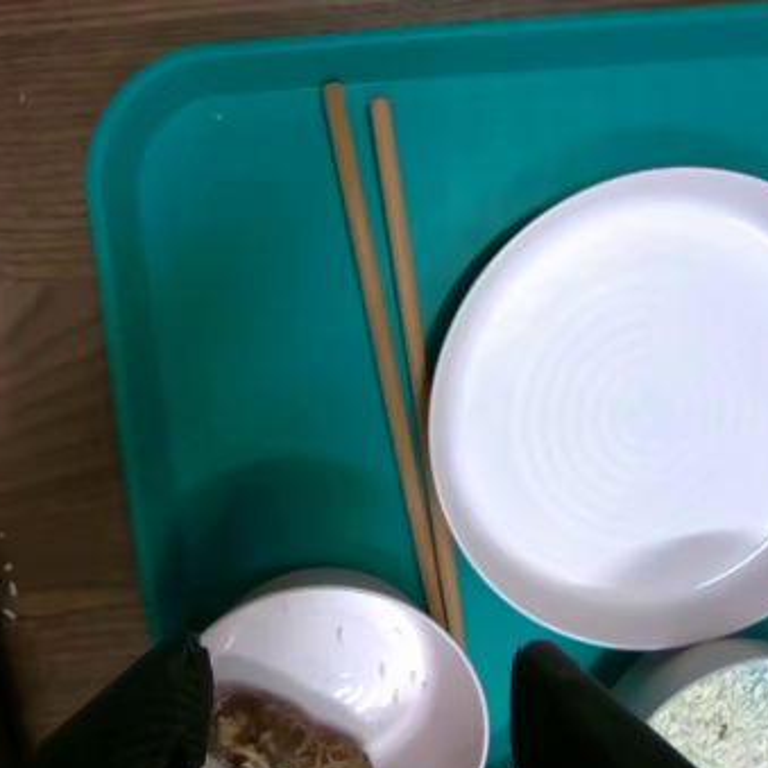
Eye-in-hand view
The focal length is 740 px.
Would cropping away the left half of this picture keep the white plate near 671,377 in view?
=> yes
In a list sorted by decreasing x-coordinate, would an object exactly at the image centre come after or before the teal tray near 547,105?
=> after
